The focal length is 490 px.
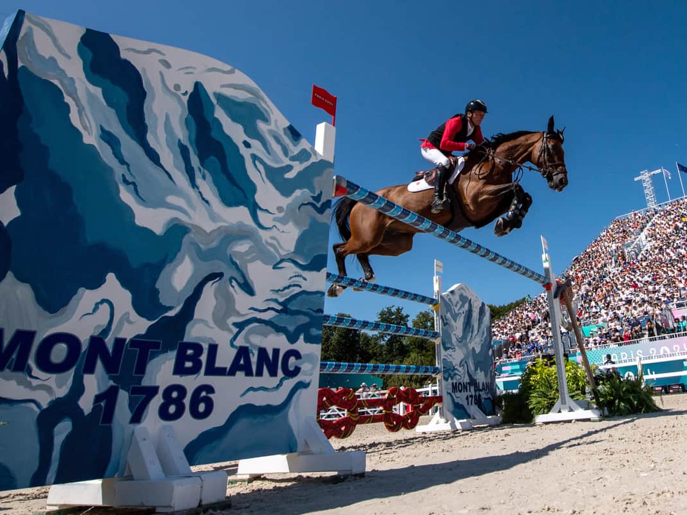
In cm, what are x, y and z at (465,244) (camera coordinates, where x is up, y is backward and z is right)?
(11, -403, 100)

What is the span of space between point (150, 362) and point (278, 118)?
4.68 ft

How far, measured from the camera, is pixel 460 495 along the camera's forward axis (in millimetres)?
1885

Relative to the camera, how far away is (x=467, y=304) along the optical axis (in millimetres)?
6354

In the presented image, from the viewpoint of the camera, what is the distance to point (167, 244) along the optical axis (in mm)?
2062

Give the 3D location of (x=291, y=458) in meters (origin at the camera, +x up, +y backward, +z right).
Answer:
(-1.05, -2.56, -0.27)

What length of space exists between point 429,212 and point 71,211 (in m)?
2.94

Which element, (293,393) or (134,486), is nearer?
(134,486)

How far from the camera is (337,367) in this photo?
4308 millimetres

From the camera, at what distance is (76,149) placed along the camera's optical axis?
1.83 metres

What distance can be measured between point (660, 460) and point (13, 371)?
2.71 metres

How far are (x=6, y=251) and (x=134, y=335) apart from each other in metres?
0.53

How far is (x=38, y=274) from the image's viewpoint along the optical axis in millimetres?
1688

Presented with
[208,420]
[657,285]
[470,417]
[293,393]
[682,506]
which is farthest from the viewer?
[657,285]

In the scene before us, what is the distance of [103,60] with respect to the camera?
195cm

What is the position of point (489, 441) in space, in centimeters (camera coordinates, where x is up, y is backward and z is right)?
(-153, -408, 121)

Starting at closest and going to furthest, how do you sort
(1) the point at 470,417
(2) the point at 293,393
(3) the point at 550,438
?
(2) the point at 293,393 < (3) the point at 550,438 < (1) the point at 470,417

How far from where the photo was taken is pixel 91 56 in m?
1.92

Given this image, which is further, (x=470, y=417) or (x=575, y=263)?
(x=575, y=263)

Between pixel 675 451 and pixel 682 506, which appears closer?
pixel 682 506

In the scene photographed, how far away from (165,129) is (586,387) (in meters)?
5.65

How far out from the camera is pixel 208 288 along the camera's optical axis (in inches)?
86.1

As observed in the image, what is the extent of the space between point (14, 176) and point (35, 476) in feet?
3.29
